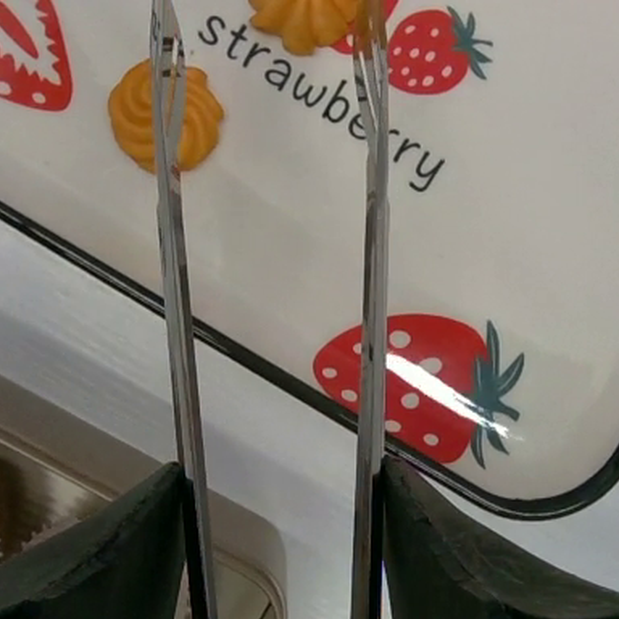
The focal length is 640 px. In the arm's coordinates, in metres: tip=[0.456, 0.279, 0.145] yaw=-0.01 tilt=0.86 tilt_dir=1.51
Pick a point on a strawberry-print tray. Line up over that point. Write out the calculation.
Strawberry-print tray: pixel (602, 157)
Where the gripper would land: (276, 433)
Gap right in the picture ≈ 0.130 m
Gap up in the picture ≈ 0.110 m
Picture right, in the arm's axes = (cos(yaw), sin(yaw)) = (cos(-0.01), sin(-0.01)) = (1.000, -0.010)
Picture up, in the arm's axes = (-sin(yaw), cos(yaw)) = (0.010, 1.000)
Move = gap right * picture right + gap up * picture up = 0.130 * (1.000, -0.010) + 0.110 * (0.010, 1.000) = (0.131, 0.109) m
Target = tip + move = (0.456, 0.279) + (0.131, 0.109) = (0.587, 0.388) m
Distance to move = sqrt(0.131^2 + 0.109^2) = 0.170 m
Lined up to begin with (within 0.02 m)? 0.170 >= 0.02, so no
